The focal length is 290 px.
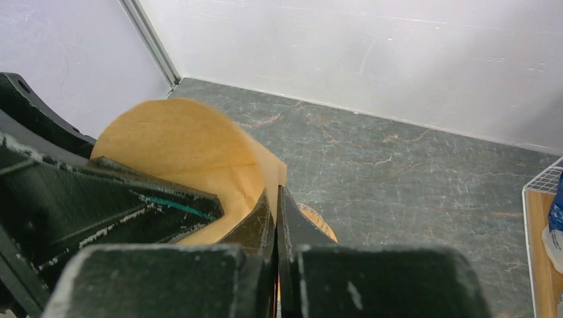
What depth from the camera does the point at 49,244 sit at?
0.117 m

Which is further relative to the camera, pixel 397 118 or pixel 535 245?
pixel 397 118

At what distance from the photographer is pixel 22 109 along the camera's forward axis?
0.138 meters

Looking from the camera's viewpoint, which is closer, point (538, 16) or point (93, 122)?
point (538, 16)

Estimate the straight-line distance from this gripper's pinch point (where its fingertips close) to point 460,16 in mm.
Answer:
469

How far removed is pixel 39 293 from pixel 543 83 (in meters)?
0.659

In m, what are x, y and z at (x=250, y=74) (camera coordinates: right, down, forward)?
(-0.077, -0.221, 0.741)

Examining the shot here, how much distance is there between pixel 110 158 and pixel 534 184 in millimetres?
639

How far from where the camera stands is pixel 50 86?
0.596 metres

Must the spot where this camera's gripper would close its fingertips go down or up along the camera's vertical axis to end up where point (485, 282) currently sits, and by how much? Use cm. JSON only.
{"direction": "down", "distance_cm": 17.8}

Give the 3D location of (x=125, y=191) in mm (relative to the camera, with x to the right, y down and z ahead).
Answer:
(-68, 14, 125)

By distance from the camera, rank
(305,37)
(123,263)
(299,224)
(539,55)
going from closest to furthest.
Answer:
(123,263), (299,224), (539,55), (305,37)

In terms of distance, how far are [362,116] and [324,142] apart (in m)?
0.114

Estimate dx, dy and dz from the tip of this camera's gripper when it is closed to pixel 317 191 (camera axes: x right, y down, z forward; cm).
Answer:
(7.6, 4.6, 43.0)

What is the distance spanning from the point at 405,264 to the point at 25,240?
136mm

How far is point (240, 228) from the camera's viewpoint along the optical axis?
0.091 m

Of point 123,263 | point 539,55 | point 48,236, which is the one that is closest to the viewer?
point 123,263

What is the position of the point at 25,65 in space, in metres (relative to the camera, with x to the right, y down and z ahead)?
(-0.494, -0.182, 0.549)

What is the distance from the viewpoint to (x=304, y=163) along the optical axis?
620 millimetres

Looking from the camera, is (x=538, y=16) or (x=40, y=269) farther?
(x=538, y=16)

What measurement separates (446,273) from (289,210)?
78 mm

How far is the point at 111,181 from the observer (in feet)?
0.400

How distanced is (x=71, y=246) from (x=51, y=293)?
1.8 cm

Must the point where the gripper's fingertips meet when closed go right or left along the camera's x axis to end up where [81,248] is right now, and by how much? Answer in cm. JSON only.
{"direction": "left", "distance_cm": 8.2}

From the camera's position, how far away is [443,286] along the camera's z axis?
31mm

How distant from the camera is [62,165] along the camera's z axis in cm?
11.0

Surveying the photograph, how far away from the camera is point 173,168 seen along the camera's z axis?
144 mm
